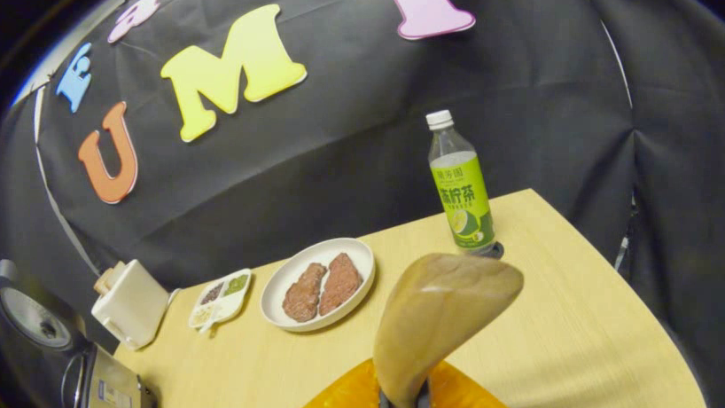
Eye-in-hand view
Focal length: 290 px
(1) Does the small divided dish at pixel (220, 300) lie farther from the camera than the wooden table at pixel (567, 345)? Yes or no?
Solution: yes
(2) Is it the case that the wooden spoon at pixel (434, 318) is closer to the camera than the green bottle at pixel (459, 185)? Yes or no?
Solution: yes
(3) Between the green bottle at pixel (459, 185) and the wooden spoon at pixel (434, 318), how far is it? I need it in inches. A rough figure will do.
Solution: Straight line: 10 inches.
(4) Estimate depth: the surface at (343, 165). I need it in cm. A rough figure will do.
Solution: Approximately 58 centimetres.
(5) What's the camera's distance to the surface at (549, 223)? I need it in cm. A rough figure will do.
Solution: It's roughly 34 centimetres from the lens.
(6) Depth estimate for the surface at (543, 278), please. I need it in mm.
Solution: Roughly 267 millimetres.
